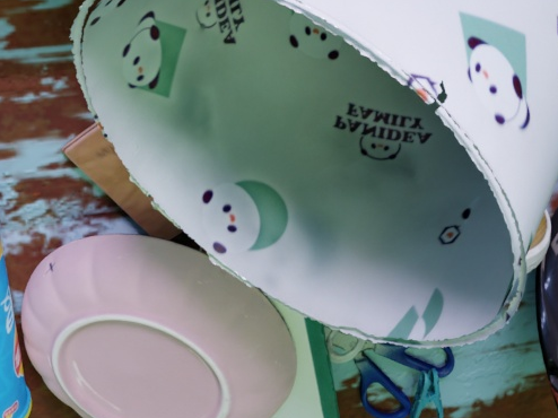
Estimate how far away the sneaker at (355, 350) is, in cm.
72.3
